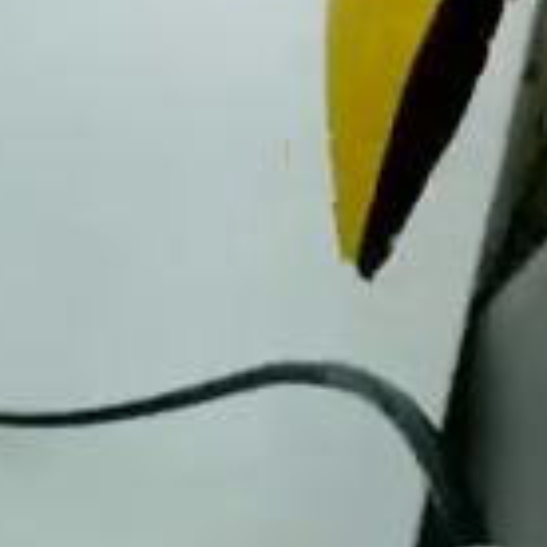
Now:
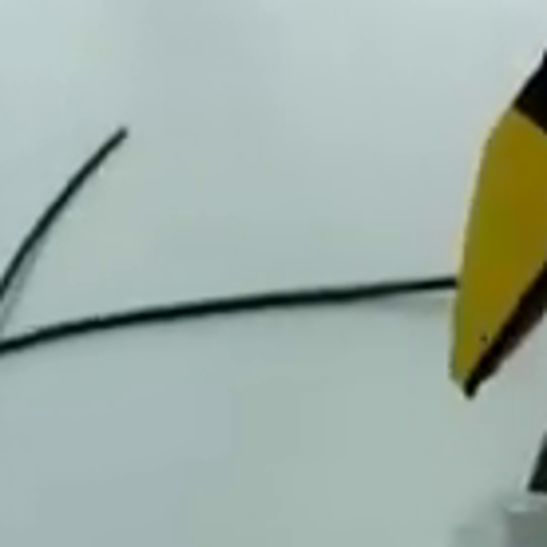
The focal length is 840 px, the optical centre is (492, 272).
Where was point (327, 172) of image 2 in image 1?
[76, 159]
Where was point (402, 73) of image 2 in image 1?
[145, 45]
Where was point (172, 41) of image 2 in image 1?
out of view
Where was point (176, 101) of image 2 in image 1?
out of view
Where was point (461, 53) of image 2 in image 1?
[202, 22]
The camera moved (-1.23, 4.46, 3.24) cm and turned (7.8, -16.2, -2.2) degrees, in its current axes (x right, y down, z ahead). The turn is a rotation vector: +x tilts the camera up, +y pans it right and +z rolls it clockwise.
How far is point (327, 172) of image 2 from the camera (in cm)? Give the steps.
Same point in image 1: (76, 159)
Lens distortion: too large to triangulate
Estimated depth ≈ 42.6 cm
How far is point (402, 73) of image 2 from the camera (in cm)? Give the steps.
Same point in image 1: (145, 45)
Lens distortion: too large to triangulate
Estimated depth ≈ 49.7 cm
